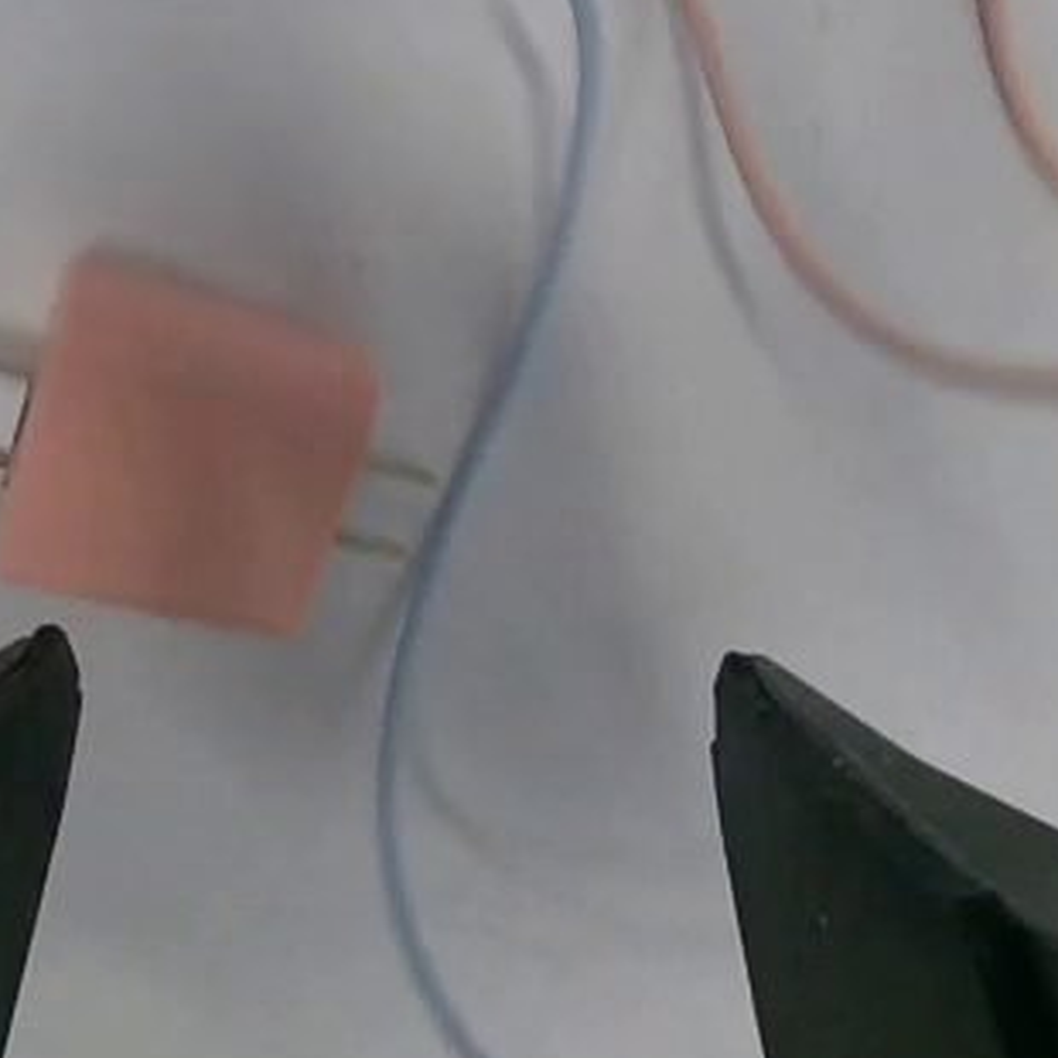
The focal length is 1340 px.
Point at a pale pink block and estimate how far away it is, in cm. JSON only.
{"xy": [189, 459], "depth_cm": 16.9}
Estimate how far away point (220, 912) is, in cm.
23.2
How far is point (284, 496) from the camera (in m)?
0.174
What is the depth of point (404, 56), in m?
0.182
